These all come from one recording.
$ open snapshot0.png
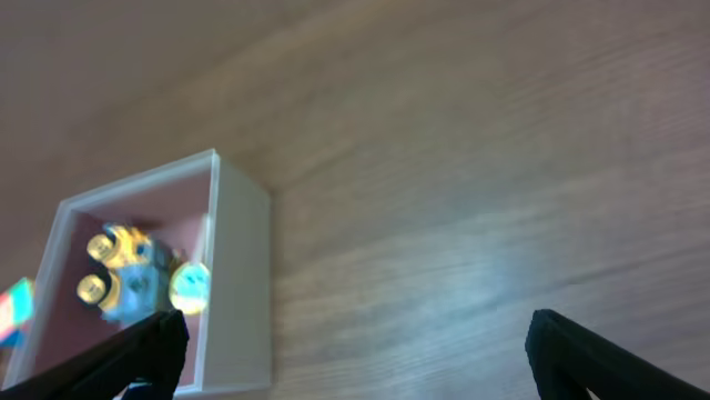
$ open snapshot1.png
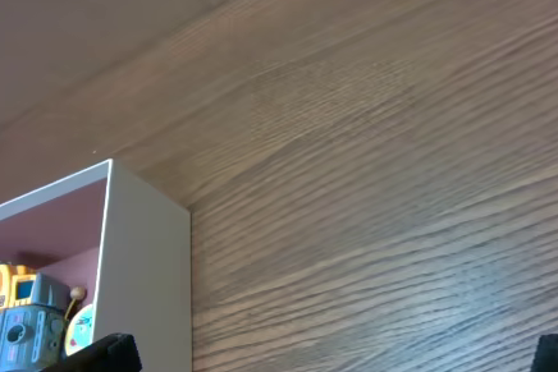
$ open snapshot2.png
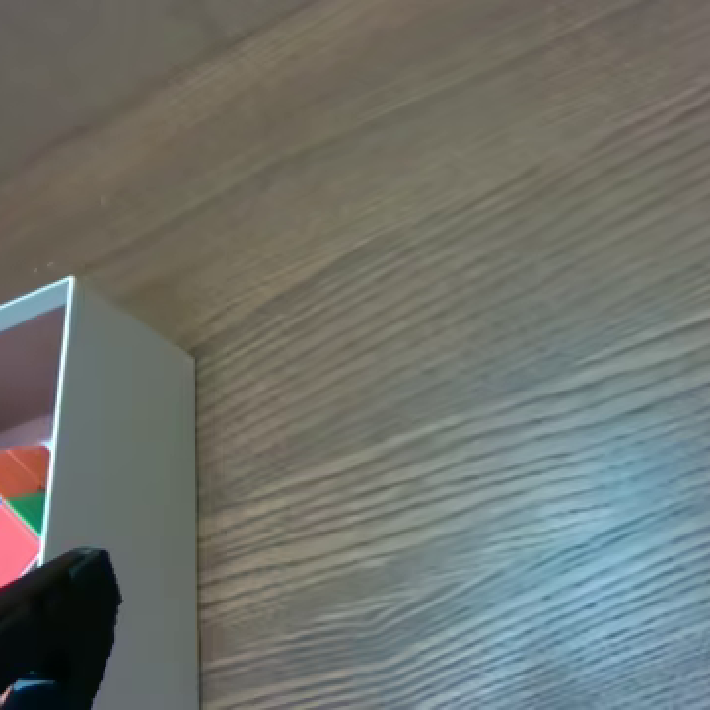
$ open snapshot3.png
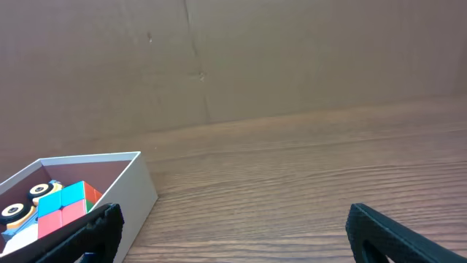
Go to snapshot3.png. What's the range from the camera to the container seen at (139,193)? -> About 34.7 cm from the camera.
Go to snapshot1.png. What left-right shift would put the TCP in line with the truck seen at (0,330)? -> 25.1 cm left, roughly.
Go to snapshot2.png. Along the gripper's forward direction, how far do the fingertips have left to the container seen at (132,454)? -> 17.3 cm along the approach axis.
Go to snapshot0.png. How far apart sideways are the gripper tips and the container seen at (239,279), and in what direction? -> It's 9.6 cm left.
